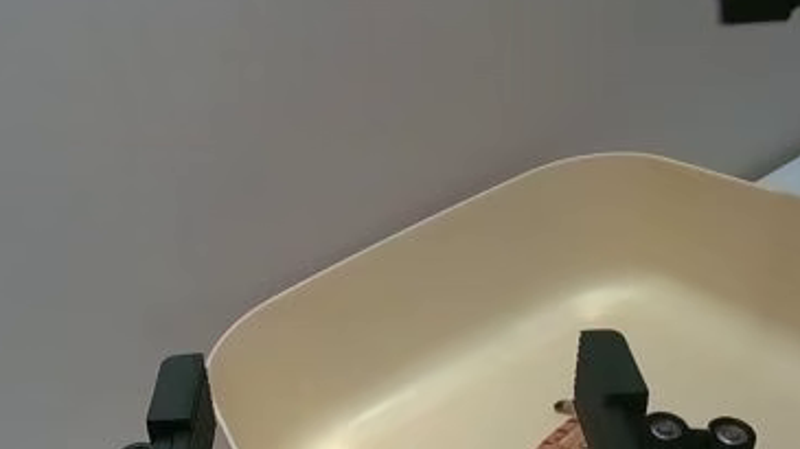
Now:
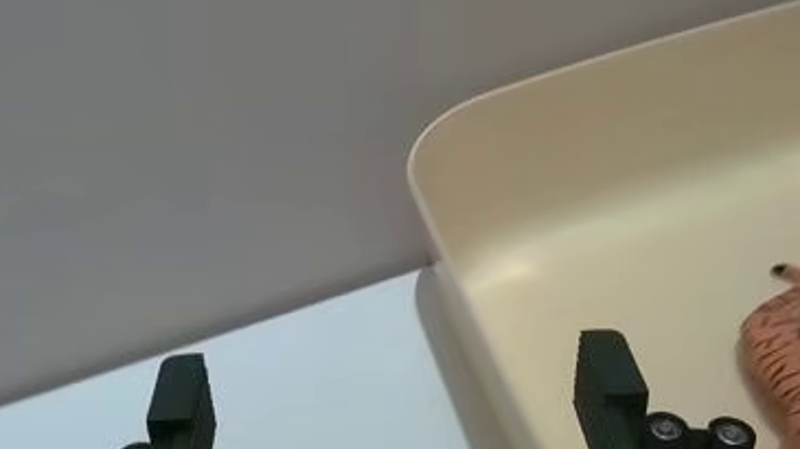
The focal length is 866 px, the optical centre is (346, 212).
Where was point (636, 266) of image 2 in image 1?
[439, 428]
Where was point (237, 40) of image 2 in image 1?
[30, 292]
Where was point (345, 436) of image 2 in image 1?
out of view
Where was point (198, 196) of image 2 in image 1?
[16, 443]
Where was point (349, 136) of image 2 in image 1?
[154, 360]
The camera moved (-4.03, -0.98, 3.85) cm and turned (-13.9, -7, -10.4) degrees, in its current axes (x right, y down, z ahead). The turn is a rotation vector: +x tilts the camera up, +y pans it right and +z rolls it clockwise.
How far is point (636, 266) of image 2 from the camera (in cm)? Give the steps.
Match in image 1: (439, 428)
Lens distortion: small
Corrected for the turn = (439, 428) rotated by (13.9, 7, 10.4) degrees = (522, 239)
Shift in x = 522 - 636 = -114 px
Pixels from centre = 522 - 346 = 176 px
Depth = (focal length * move right - pixels from centre * move ahead) / shift = (866 * (-4.03) - 176 * 3.85) / (-114) = (-3489.98 - 677.6) / (-114) = -4167.58 / (-114) = 36.6 cm
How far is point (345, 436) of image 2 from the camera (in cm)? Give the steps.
Match in image 1: out of view, so can't triangulate
Depth ≈ 33.0 cm
